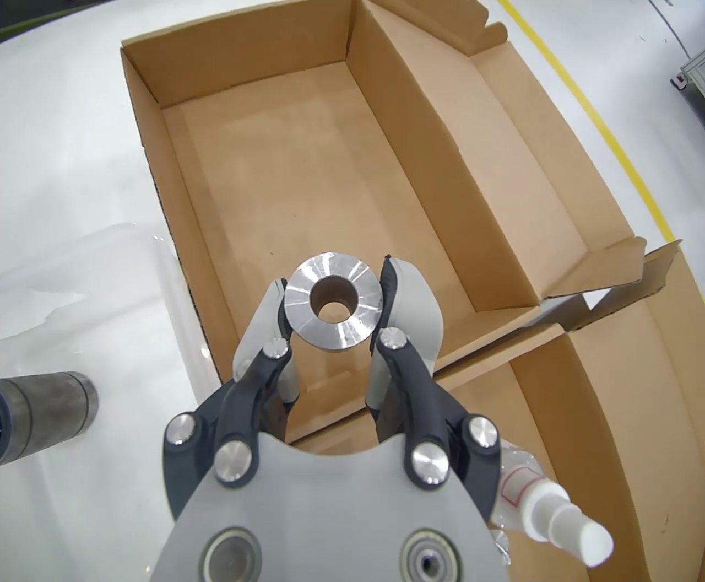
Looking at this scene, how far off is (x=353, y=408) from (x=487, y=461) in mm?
99

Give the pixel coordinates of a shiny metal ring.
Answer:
(360,310)

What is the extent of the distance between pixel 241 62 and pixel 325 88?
84mm

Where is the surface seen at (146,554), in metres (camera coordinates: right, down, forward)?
(-0.147, 0.207, 0.176)

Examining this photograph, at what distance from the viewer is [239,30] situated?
213 millimetres

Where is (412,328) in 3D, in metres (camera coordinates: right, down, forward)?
(0.026, 0.018, 0.097)

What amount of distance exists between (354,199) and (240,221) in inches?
4.16

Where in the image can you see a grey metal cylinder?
(44, 408)

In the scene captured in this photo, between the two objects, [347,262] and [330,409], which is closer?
[347,262]

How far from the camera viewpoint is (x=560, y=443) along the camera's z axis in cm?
20.1

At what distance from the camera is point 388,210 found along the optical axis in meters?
0.248

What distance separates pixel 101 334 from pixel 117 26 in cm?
34.8

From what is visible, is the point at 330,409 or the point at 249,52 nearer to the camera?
the point at 330,409

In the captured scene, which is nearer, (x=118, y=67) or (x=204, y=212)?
(x=204, y=212)

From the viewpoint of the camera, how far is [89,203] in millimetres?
227

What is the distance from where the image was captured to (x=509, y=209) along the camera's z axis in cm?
19.5

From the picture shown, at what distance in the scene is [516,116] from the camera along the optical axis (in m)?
0.314

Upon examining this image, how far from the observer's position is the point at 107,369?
0.201 metres

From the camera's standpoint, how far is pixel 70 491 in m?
0.179
